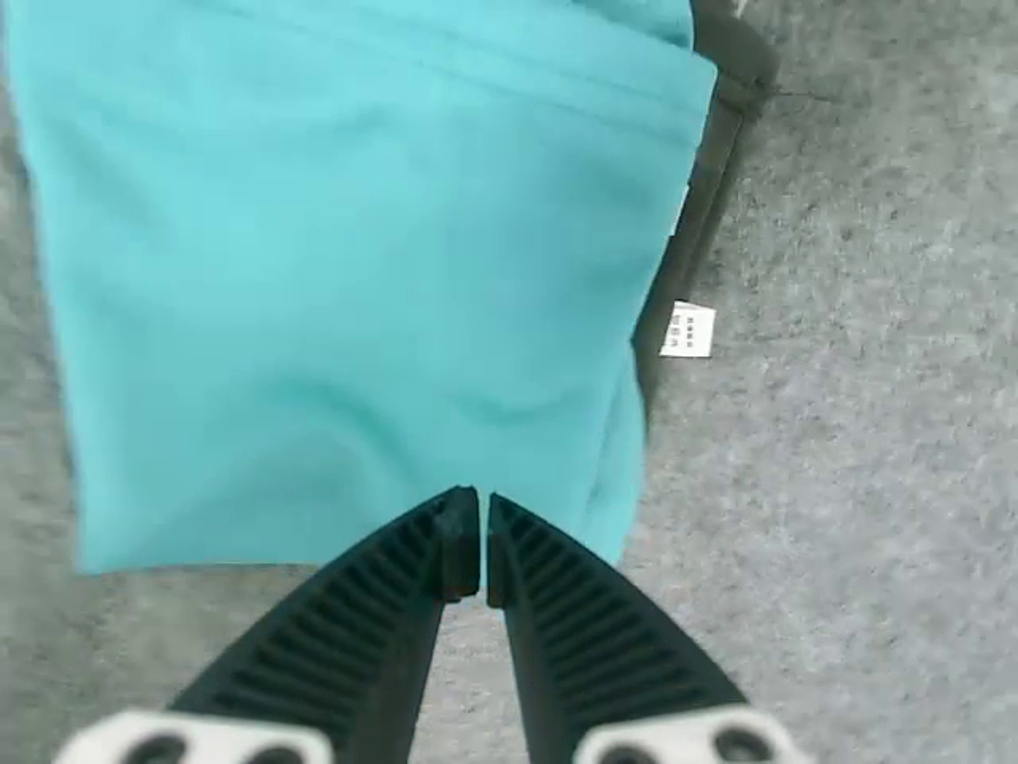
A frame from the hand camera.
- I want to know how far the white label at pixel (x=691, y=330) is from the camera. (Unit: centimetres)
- approx. 20.0 cm
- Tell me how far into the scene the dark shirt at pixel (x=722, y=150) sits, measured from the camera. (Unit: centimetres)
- approx. 19.3 cm
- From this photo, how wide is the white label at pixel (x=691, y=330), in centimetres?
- approx. 1.2 cm
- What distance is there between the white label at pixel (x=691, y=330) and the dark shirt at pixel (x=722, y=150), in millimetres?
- approx. 49 mm
